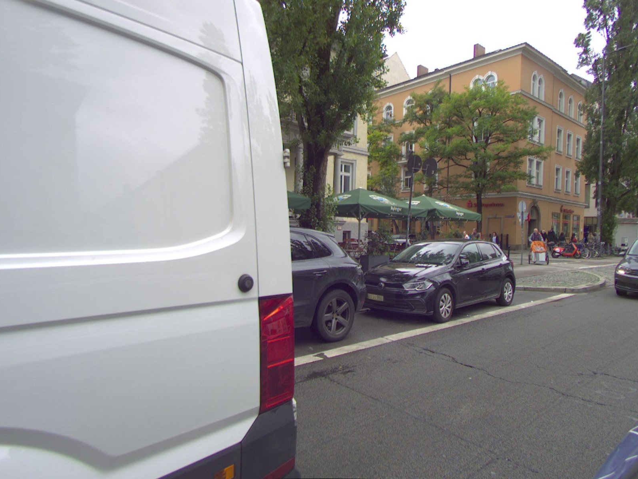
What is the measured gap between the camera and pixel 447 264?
722cm

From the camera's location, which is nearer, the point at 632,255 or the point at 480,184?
the point at 632,255

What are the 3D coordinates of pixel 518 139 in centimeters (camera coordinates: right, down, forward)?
(1709, -819, 3351)

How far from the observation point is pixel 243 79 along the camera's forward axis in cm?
125

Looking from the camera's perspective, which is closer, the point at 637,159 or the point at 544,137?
the point at 637,159

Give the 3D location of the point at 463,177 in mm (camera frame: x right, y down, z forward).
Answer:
(13807, -5695, 37557)

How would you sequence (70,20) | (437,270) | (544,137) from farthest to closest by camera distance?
(544,137) > (437,270) > (70,20)

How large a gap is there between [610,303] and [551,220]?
33177 mm

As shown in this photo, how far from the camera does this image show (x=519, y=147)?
33453 millimetres

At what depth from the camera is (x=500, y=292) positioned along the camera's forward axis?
27.1 feet

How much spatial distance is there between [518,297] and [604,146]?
86.0 ft

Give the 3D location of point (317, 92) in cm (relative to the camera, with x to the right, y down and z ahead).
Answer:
(0, -52, 146)

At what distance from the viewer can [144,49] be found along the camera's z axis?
112cm

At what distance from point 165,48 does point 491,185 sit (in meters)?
35.7

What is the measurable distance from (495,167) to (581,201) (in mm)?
15151

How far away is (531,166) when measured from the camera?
35105 millimetres

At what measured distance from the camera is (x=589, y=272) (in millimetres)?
14631

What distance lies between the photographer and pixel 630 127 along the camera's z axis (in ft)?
92.6

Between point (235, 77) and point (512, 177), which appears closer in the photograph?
point (235, 77)

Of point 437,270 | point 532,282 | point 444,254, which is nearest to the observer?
point 437,270

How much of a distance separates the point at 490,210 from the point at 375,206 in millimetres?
26694

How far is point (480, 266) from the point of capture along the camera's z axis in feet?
25.2

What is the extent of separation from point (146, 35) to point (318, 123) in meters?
0.61
